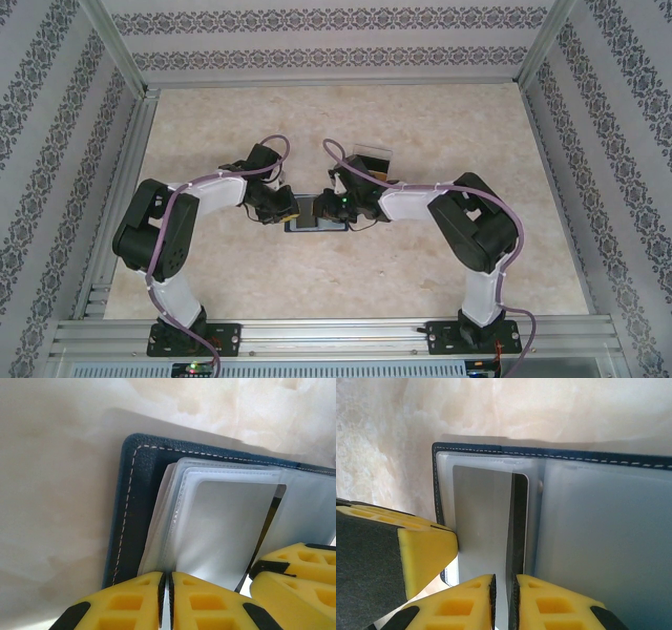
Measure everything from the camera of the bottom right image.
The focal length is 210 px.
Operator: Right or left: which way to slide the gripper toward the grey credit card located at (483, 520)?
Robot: The grey credit card located at (483, 520)? left.
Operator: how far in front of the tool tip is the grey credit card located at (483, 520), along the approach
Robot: Roughly 3.3 centimetres.
